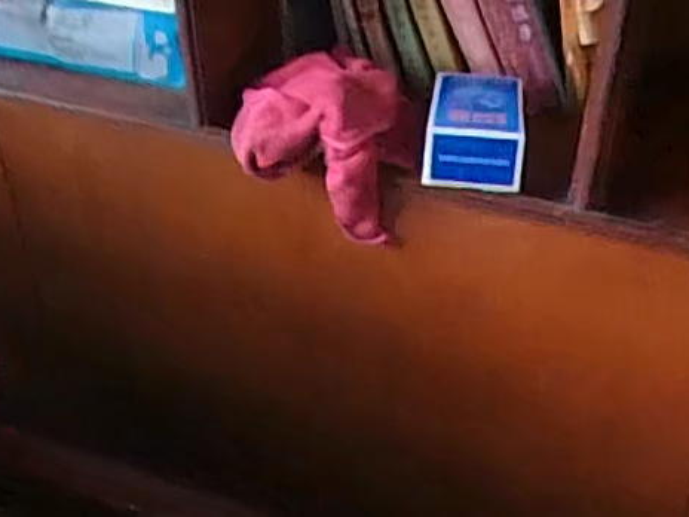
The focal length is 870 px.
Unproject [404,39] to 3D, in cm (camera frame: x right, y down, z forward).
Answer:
(4.5, -16.5, 65.1)

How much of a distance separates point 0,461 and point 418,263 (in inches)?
13.55

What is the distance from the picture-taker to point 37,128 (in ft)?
2.266

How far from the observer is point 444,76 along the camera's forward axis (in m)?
0.617

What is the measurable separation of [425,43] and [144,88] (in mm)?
228

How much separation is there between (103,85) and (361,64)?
0.230 metres

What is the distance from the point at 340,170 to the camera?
585 millimetres

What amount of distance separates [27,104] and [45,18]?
6.8cm

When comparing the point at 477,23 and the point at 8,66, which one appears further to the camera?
the point at 8,66

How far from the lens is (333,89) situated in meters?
0.584

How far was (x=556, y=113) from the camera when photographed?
2.213 ft

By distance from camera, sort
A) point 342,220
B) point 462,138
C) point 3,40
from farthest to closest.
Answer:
point 3,40 > point 342,220 > point 462,138

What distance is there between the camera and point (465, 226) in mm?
595

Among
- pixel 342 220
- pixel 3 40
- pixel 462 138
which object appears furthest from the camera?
pixel 3 40

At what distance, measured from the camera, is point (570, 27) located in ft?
2.014

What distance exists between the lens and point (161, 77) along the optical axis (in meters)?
0.683

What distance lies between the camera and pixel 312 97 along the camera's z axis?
581 mm

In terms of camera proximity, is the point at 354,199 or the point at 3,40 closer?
the point at 354,199

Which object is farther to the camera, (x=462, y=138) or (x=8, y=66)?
(x=8, y=66)

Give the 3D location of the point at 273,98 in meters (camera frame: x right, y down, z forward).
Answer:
(-0.048, -0.110, 0.597)

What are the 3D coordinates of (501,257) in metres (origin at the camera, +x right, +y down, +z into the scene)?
(0.111, -0.001, 0.609)

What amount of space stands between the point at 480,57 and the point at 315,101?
5.56 inches

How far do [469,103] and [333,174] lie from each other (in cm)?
10.5
